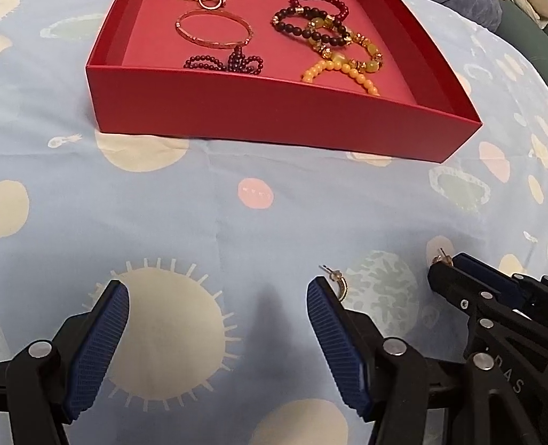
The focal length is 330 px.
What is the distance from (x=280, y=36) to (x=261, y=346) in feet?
0.76

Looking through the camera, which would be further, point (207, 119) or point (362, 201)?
point (362, 201)

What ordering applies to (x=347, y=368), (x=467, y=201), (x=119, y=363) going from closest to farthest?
(x=347, y=368) → (x=119, y=363) → (x=467, y=201)

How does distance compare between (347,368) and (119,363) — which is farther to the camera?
(119,363)

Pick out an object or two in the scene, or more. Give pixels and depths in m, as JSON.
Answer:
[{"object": "red box", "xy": [269, 119], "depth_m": 0.167}]

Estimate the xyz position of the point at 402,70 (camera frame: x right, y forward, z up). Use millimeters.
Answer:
(123, 263, 134)

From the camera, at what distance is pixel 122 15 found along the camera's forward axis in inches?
6.41

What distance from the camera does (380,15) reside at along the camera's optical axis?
28.0cm

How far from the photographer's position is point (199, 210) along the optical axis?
160 mm

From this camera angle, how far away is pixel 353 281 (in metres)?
0.17

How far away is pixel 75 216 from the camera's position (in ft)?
0.46

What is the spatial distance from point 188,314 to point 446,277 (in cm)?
14.1

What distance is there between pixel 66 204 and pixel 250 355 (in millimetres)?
116

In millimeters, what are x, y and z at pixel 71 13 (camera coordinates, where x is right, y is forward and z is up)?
(-166, 197, 178)

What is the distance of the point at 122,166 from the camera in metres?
0.16

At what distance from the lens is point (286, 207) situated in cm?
17.5

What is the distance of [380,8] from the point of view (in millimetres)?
277

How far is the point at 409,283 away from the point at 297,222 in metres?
0.08
